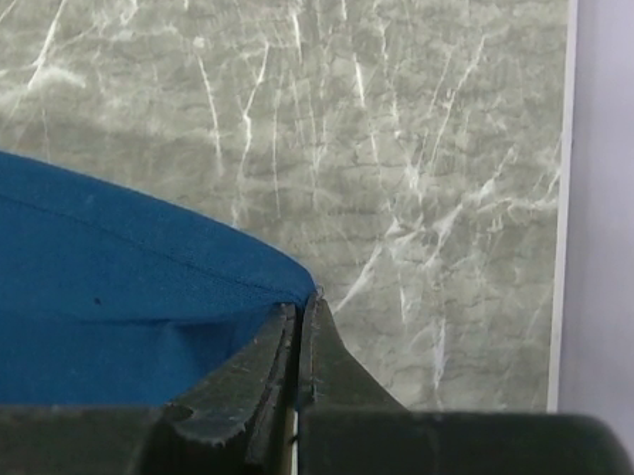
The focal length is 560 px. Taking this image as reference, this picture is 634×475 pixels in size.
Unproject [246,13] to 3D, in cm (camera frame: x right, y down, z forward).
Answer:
(-3.4, -10.7, 26.6)

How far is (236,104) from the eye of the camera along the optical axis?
260 millimetres

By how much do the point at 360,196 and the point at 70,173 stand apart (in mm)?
128

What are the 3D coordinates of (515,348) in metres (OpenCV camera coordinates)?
(0.097, 0.054, 0.270)

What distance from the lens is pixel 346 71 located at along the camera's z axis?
27.2 centimetres

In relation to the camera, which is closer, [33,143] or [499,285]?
[33,143]

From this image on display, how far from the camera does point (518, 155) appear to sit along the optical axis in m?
0.283

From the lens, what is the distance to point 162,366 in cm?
23.3

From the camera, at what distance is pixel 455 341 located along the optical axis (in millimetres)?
265

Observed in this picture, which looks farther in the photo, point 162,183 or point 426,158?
point 426,158

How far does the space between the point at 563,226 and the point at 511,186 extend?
0.034 metres

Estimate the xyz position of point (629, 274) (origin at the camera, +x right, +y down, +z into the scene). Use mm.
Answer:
(151, 18, 267)

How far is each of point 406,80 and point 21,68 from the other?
0.581ft

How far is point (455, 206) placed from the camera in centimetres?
27.3

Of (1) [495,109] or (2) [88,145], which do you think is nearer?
(2) [88,145]

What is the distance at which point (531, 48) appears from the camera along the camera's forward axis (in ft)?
0.956

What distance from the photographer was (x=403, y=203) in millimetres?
269

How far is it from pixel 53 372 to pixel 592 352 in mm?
255

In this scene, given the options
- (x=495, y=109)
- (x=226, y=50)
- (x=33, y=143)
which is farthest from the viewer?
(x=495, y=109)

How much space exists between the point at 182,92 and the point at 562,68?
0.646 ft

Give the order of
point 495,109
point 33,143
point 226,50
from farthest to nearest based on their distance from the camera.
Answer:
1. point 495,109
2. point 226,50
3. point 33,143

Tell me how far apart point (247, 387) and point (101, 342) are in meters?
0.172

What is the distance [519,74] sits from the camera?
289 mm
